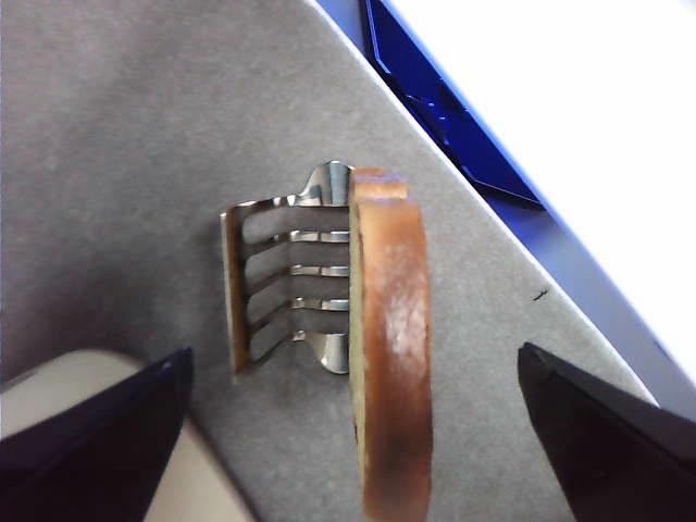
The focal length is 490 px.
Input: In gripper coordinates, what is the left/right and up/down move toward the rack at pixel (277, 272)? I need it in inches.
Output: 1.7 inches to the left, 1.2 inches down
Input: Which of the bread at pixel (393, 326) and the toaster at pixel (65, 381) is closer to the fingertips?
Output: The bread
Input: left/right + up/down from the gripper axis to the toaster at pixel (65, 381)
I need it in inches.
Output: 5.6 inches to the left, 2.7 inches down
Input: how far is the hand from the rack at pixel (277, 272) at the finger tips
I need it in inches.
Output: Around 6.2 inches
